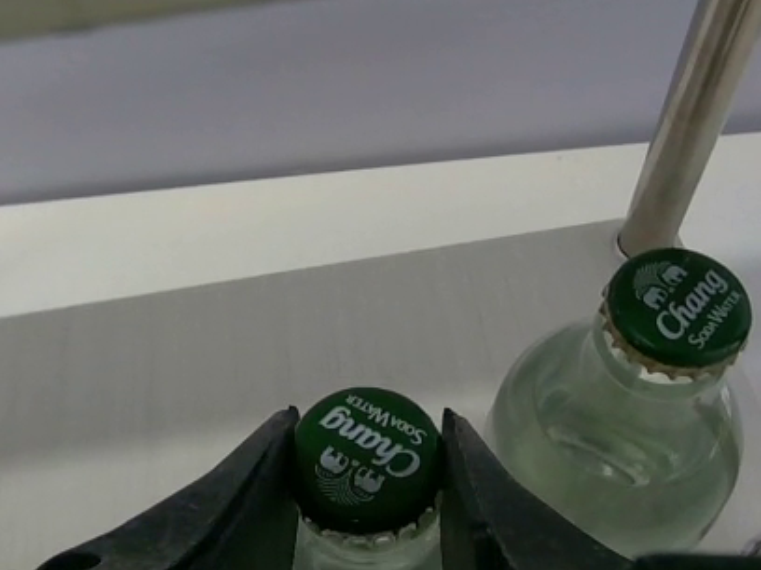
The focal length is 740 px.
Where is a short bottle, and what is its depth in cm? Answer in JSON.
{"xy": [614, 421], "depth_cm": 15.2}
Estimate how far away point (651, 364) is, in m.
0.131
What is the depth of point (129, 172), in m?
0.458
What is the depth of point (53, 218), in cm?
46.3
